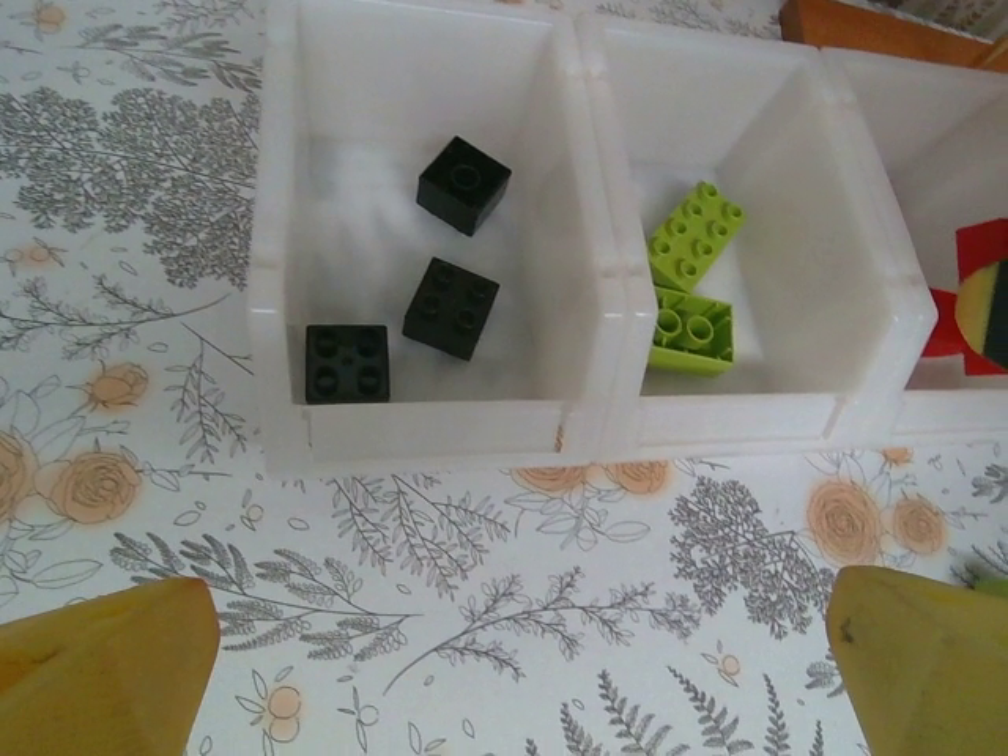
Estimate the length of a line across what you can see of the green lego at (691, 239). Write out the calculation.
Physical span ≈ 3.0 cm
Opposite edges: (667, 220), (716, 259)
Span in the image = √((716 - 667)² + (259 - 220)²) = 63 px
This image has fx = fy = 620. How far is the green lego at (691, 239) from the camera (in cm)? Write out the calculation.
Distance from the camera = focal length · physical span / span in the image = 620 · 3.0 / 63 = 29.5 cm
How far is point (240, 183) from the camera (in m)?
0.280
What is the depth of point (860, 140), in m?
0.266
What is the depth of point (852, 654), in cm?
8.8
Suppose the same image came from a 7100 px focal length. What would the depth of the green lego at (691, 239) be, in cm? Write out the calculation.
Distance from the camera = focal length · physical span / span in the image = 7100 · 3.0 / 63 = 338.1 cm
